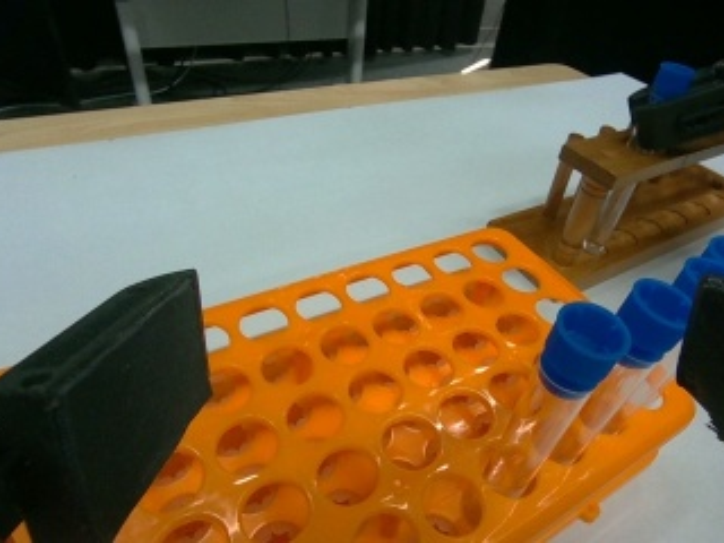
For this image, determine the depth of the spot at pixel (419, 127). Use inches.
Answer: 17.4
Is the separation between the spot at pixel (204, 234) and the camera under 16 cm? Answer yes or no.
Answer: No
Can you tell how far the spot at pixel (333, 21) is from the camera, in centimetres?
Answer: 177.7
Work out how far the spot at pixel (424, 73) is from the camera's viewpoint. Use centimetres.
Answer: 235.0
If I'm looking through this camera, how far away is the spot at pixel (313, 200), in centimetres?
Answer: 33.9
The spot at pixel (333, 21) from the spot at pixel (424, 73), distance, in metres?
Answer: 0.702
